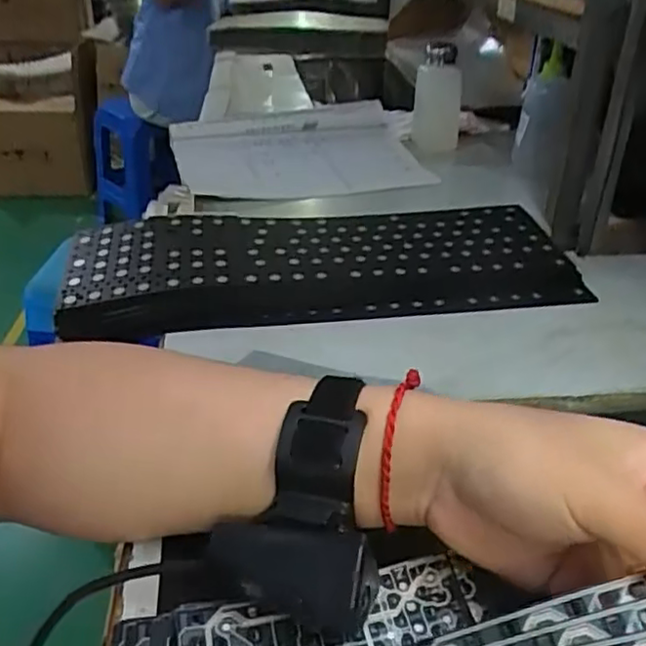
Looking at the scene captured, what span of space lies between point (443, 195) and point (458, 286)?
276mm

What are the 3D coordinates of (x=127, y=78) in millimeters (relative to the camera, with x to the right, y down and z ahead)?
(-551, -689, 1795)

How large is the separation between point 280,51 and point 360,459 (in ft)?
3.331

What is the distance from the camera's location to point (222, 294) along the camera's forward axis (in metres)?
0.497

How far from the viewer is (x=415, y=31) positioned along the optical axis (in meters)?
1.327

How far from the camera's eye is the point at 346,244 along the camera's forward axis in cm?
57.5

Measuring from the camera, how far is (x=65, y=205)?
2318mm

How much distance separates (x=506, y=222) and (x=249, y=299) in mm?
286

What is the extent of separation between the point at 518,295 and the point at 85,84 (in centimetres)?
189.6

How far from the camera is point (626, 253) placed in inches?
25.10

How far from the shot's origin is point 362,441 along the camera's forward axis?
0.275 meters

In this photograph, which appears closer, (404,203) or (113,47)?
(404,203)

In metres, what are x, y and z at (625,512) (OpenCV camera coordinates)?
(0.107, 0.067, 0.225)

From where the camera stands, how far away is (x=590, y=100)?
0.593m

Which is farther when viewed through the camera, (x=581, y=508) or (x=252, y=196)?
(x=252, y=196)

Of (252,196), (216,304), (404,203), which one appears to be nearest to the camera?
(216,304)

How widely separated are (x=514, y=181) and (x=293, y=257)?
1.355ft

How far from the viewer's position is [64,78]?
2.028 metres

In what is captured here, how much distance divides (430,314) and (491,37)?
3.018 feet

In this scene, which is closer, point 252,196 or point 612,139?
point 612,139

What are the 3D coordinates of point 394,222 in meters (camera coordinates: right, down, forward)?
(0.070, -0.098, 0.621)

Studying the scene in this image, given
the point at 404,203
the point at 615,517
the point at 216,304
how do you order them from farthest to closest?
the point at 404,203, the point at 216,304, the point at 615,517

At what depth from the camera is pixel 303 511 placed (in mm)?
278
